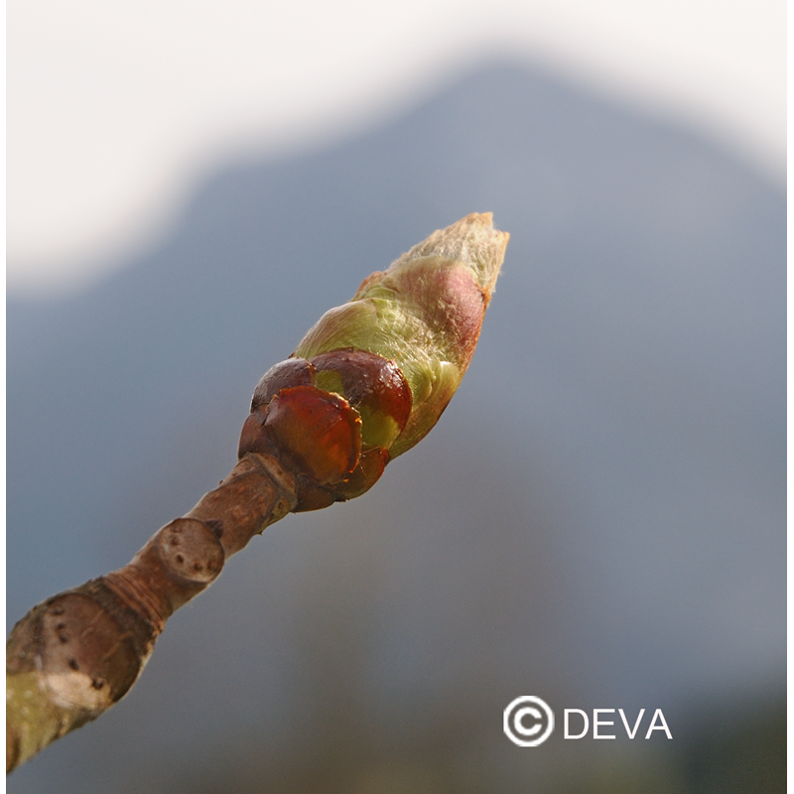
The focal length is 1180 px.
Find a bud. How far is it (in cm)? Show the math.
Location: (378, 367)
Endpoints: (292, 468), (494, 230)
Size in the image = sqrt((494 - 292)^2 + (468 - 230)^2) = 312 px
Actual size: about 2.8 cm
Depth = focal length * actual size / size in the image = 1180 * 2.8 / 312 = 10.6 cm
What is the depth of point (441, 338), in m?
0.110
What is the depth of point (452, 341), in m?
0.110
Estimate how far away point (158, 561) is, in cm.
9.1
